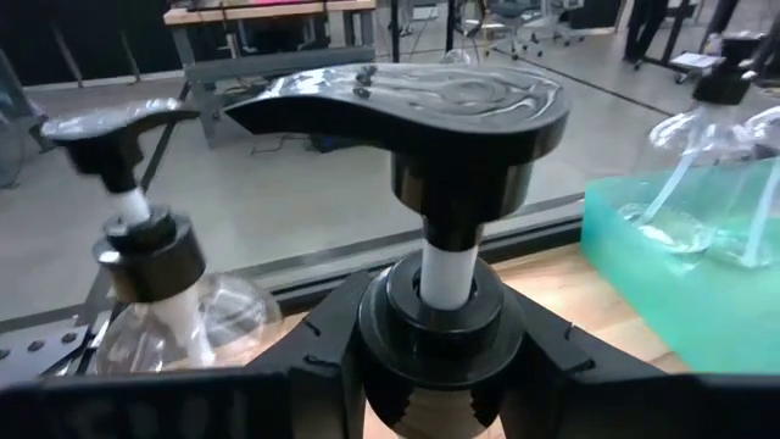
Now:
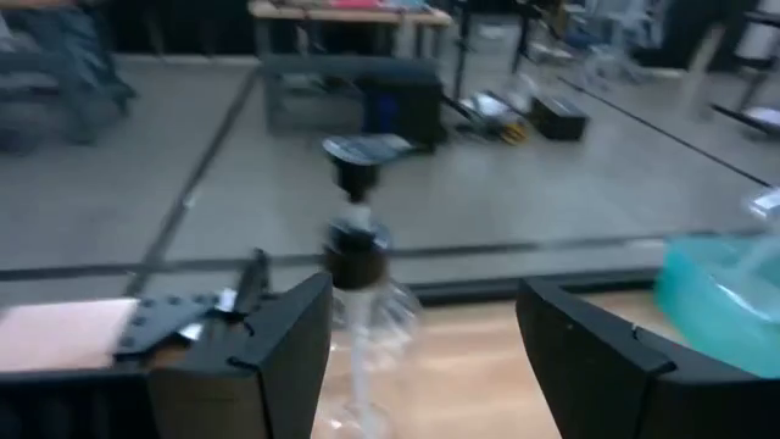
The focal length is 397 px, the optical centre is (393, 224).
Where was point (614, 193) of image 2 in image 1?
[561, 153]
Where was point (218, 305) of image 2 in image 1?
[91, 341]
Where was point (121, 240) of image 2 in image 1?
[58, 284]
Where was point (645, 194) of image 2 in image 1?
[589, 150]
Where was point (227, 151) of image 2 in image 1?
[165, 171]
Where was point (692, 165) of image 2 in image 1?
[629, 115]
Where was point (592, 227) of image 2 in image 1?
[544, 189]
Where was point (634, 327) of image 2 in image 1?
on the gripper
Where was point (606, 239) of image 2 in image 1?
[558, 199]
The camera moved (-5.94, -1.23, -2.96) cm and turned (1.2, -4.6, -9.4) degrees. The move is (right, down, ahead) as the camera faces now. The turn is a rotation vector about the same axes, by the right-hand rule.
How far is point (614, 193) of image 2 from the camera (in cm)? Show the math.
Match in image 1: (561, 153)
Lens distortion: small
Corrected for the turn = (561, 153) rotated by (-1.2, 4.6, 9.4) degrees = (608, 191)
Disparity in x = 608 - 614 = -6 px, too small to triangulate
Depth ≈ 241.2 cm
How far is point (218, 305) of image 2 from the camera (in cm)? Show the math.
Match in image 1: (91, 341)
Lens distortion: small
Corrected for the turn = (91, 341) rotated by (-1.2, 4.6, 9.4) degrees = (123, 297)
Disparity in x = 123 - 218 = -95 px
Pixels from centre = 123 - 393 = -270 px
Depth = (focal length · move right - pixels from centre · move ahead) / disparity = (397 · (-5.94) - (-270) · (-2.96)) / (-95) = (-2358.18 - 799.2) / (-95) = -3157.38 / (-95) = 33.2 cm
